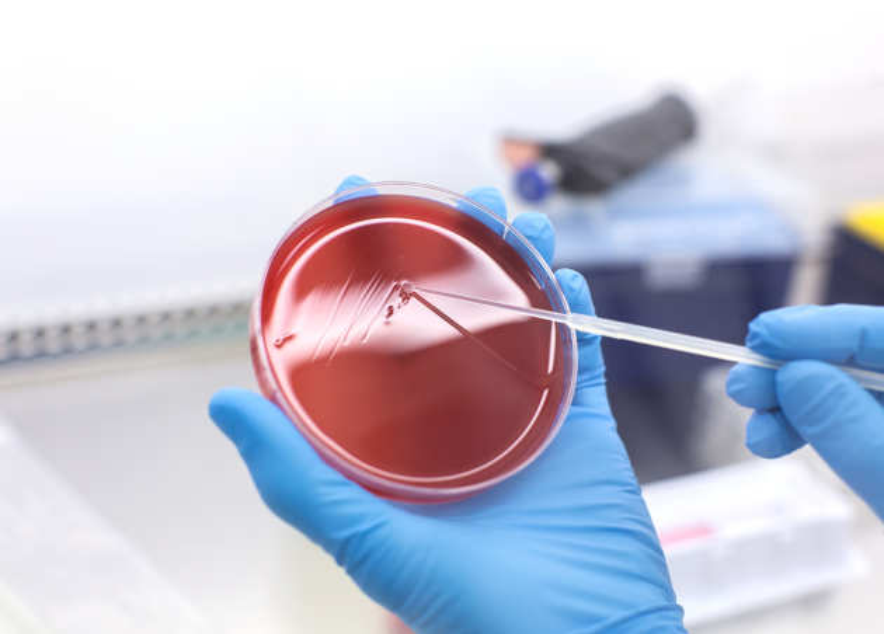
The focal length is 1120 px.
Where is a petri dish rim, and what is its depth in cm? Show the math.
Location: (340, 453)
Edge pixels: (376, 493), (446, 190)
Size in pixels = sqrt((446 - 376)^2 + (493 - 190)^2) = 311 px
True size ≈ 8.5 cm
Depth = focal length * true size / size in pixels = 1120 * 8.5 / 311 = 30.6 cm
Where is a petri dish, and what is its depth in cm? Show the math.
Location: (413, 345)
Edge pixels: (292, 227), (533, 457)
Size in pixels = sqrt((533 - 292)^2 + (457 - 227)^2) = 333 px
True size ≈ 9.7 cm
Depth = focal length * true size / size in pixels = 1120 * 9.7 / 333 = 32.6 cm
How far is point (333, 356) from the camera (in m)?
0.32
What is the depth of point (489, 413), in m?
0.33
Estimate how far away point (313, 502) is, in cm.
29.8
